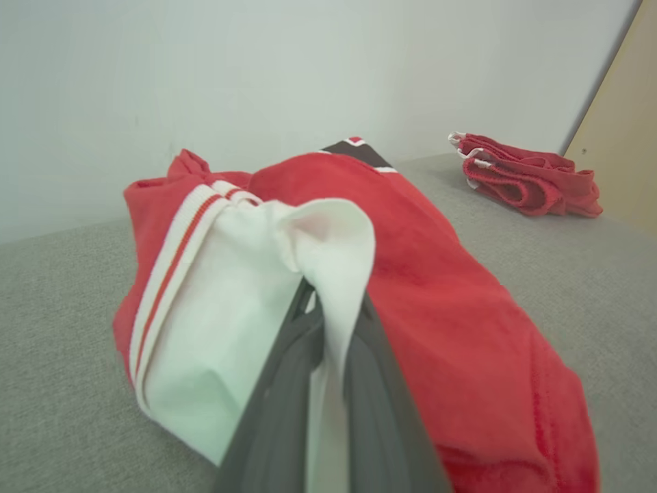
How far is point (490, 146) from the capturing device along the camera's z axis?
0.400 metres

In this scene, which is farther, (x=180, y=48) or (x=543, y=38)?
(x=543, y=38)

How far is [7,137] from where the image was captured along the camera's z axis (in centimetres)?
34.1

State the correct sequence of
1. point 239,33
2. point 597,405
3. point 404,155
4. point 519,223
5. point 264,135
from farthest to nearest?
point 404,155
point 264,135
point 239,33
point 519,223
point 597,405

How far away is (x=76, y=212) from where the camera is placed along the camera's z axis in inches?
16.37

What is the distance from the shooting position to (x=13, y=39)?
12.16 inches

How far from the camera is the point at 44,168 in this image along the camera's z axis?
0.374 meters

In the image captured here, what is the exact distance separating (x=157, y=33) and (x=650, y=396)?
564 millimetres

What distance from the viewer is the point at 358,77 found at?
0.557 metres

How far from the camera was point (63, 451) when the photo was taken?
0.132m

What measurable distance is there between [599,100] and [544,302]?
113.9 cm

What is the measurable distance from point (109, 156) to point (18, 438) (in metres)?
0.364

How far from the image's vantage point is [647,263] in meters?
0.357

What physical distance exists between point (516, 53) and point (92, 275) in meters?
0.913

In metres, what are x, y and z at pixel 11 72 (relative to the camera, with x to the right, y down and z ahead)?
(-0.319, -0.176, 0.320)

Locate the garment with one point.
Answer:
(434, 273)

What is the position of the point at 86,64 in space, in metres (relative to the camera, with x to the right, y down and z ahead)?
(-0.262, -0.198, 0.352)

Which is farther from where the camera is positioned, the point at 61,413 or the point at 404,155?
the point at 404,155
